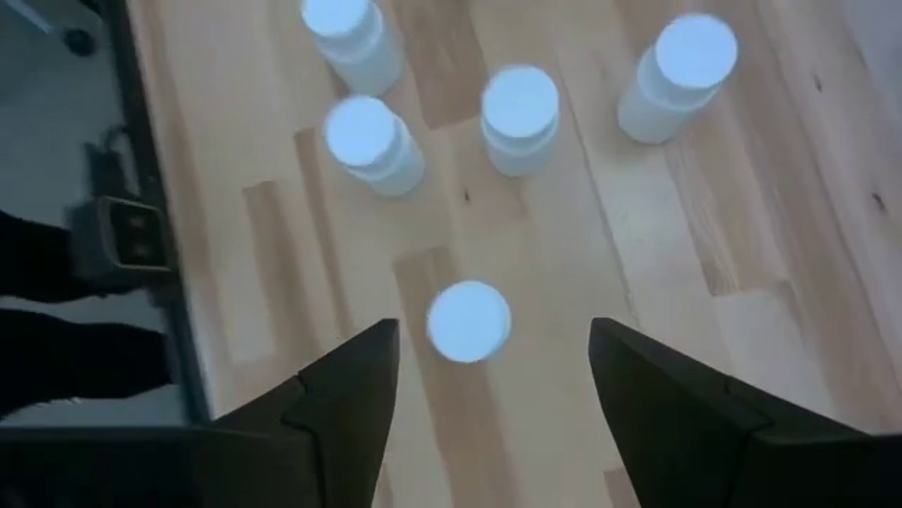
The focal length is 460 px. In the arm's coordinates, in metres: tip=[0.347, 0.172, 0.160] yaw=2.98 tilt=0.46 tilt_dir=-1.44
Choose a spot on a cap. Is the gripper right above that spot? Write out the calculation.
Cap: at (468, 325)
Going straight down, the gripper lands at: (508, 316)
Gap right in the image ≈ -0.018 m
Gap up in the image ≈ -0.004 m
Image right, in the arm's axes = (cos(yaw), sin(yaw)) = (cos(2.98), sin(2.98)) = (-0.987, 0.161)
Image up, in the arm's axes = (-sin(yaw), cos(yaw)) = (-0.161, -0.987)
Move = gap right · image right + gap up · image up = -0.018 · (-0.987, 0.161) + (-0.004) · (-0.161, -0.987) = (0.018, 0.001) m
Goal = tip + move = (0.347, 0.172) + (0.018, 0.001) = (0.365, 0.173) m
Length of the move = √(0.018² + 0.001²) = 0.018 m
Lined up (within 0.02 m)? 0.018 < 0.02, so yes
